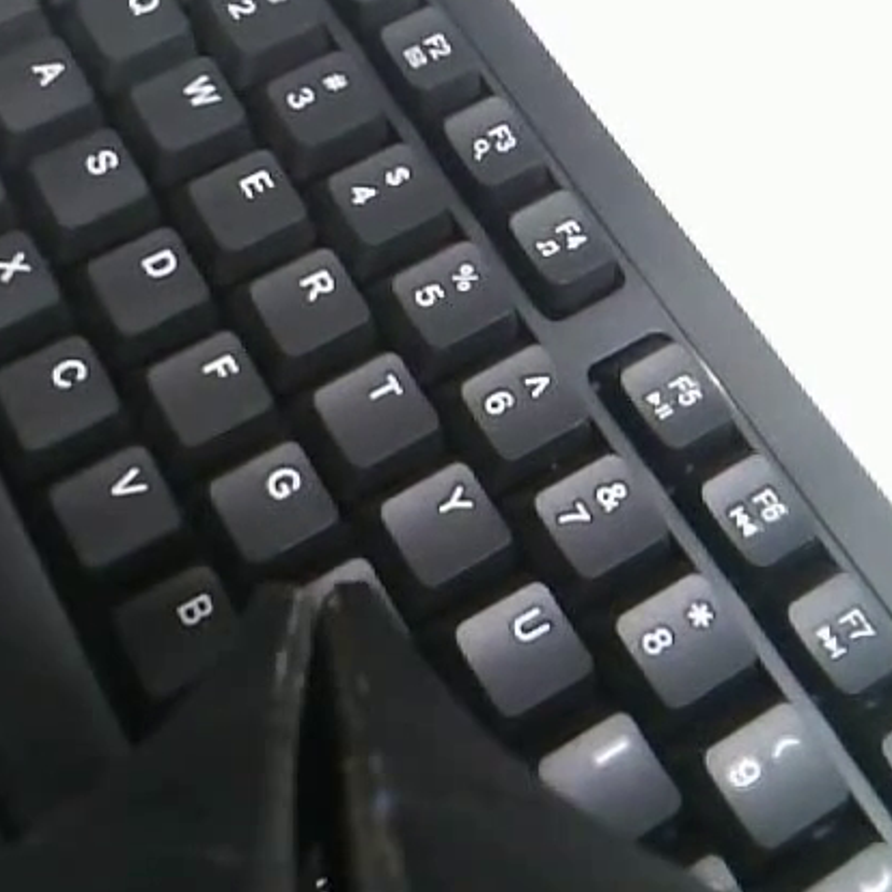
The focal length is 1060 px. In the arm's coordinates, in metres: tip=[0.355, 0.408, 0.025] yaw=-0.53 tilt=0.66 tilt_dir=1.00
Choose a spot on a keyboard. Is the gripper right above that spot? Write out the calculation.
Keyboard: pixel (119, 285)
Going straight down, the gripper lands at: (303, 722)
Error right in the picture ≈ -0.028 m
Error up in the picture ≈ 0.061 m
Picture right, in the arm's axes = (cos(yaw), sin(yaw)) = (cos(-0.53), sin(-0.53)) = (0.863, -0.506)
Picture up, in the arm's axes = (-sin(yaw), cos(yaw)) = (0.506, 0.863)
Move = error right × picture right + error up × picture up = -0.028 × (0.863, -0.506) + 0.061 × (0.506, 0.863) = (0.007, 0.067) m
New position = tip + move = (0.355, 0.408) + (0.007, 0.067) = (0.362, 0.475) m
Length of the move = √(0.007² + 0.067²) = 0.067 m
Lined up (within 0.02 m)? 0.067 ≥ 0.02, so no
